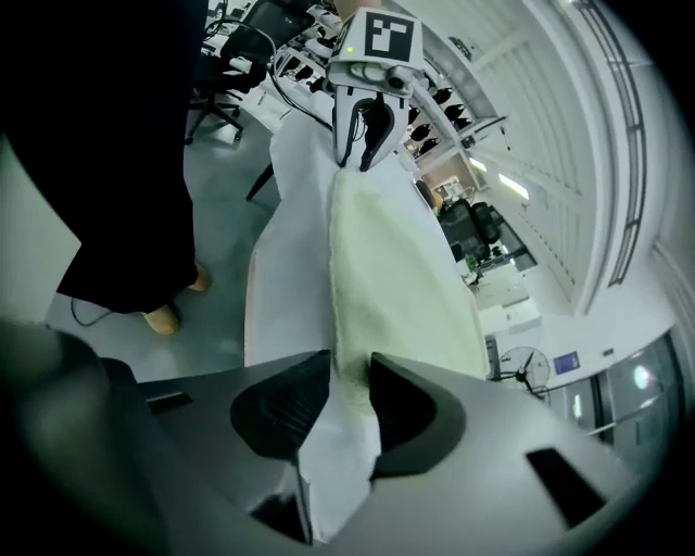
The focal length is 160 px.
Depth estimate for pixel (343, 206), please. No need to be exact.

16 cm

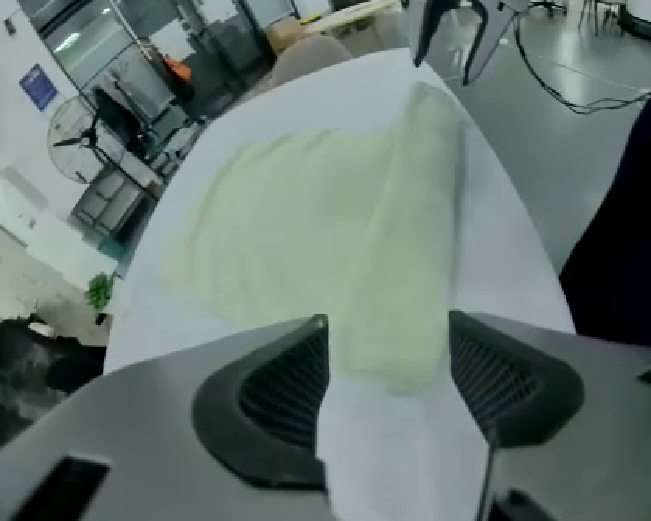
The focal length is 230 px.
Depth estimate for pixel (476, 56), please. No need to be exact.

14 cm

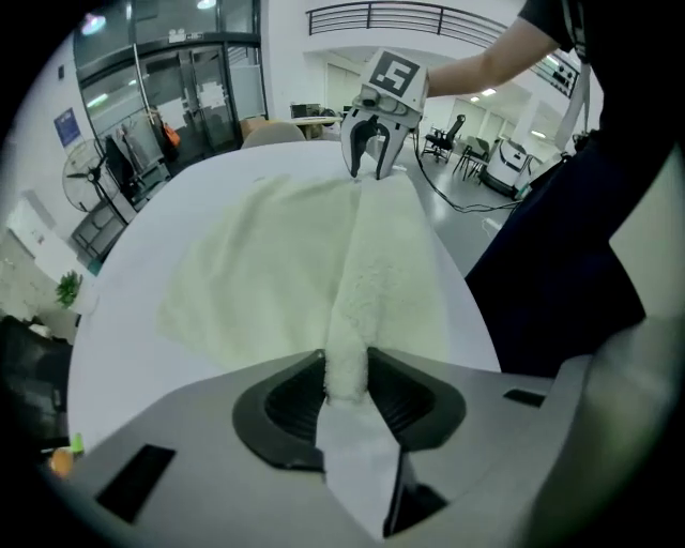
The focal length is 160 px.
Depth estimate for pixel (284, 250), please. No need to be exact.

17 cm

